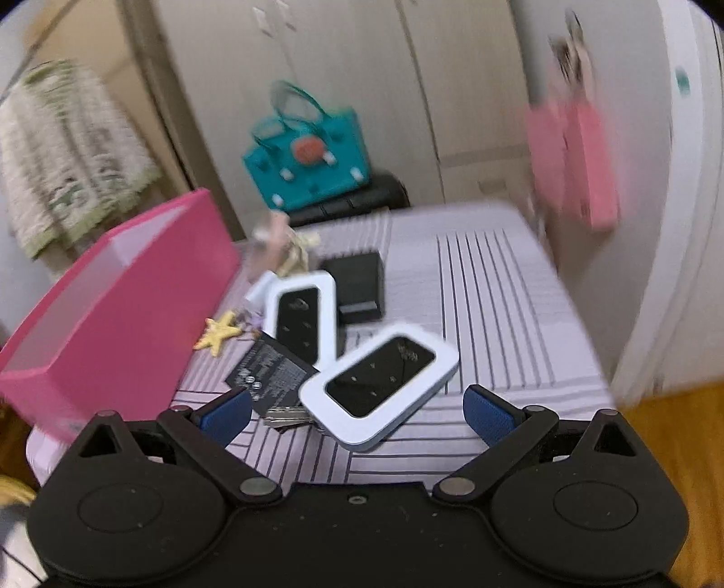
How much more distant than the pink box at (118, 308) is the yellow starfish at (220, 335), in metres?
It's 0.077 m farther away.
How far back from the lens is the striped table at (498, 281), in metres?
0.264 m.
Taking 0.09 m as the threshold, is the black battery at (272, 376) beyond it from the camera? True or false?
True.
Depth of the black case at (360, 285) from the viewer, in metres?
0.277 m or so.
